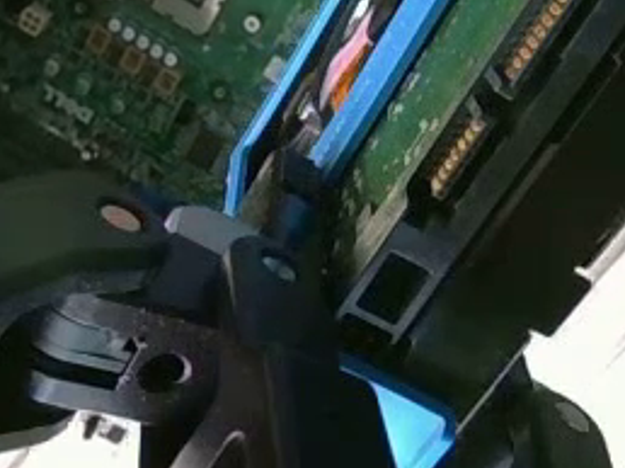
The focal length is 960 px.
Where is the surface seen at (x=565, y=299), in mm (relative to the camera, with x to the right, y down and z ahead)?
(32, 8, 122)

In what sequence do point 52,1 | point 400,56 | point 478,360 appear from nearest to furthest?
1. point 478,360
2. point 400,56
3. point 52,1

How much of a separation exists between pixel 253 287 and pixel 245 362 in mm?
15

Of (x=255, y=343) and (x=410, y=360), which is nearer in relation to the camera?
(x=255, y=343)

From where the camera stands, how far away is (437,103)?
0.129 metres

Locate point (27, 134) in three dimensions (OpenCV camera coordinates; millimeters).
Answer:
(-142, -49, 482)

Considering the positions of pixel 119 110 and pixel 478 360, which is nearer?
pixel 478 360

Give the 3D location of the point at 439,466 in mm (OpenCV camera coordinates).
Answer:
(18, 32, 131)

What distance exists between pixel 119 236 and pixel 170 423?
0.023 metres

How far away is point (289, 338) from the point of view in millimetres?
106

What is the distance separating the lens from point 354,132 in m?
0.151

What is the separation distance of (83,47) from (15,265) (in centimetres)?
38.4

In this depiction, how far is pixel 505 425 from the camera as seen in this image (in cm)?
12.9

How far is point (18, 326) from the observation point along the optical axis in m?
0.107

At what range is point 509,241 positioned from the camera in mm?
119

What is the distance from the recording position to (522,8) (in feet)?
0.375

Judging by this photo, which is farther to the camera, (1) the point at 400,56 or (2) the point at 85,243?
(1) the point at 400,56

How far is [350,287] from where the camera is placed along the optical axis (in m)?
0.123

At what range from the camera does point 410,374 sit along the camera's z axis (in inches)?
4.98

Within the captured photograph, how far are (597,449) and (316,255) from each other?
0.046 meters

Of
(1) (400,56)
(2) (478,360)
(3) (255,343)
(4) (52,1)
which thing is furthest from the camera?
(4) (52,1)
